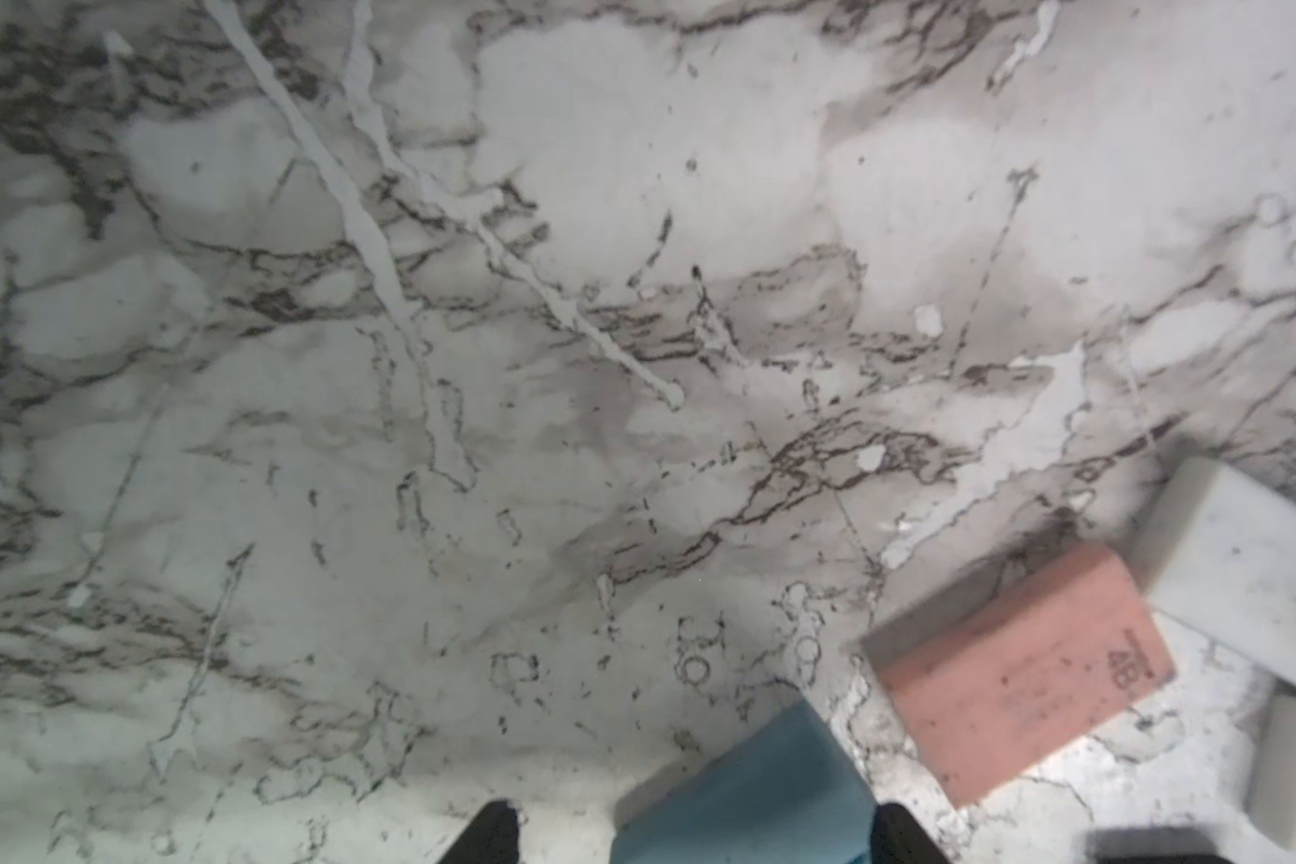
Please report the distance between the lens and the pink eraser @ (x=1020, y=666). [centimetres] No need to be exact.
10 cm

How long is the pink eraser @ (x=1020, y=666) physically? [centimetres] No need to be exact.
4 cm

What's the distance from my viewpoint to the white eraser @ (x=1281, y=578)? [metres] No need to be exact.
0.10 m

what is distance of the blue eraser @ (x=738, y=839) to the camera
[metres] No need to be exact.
0.11 m

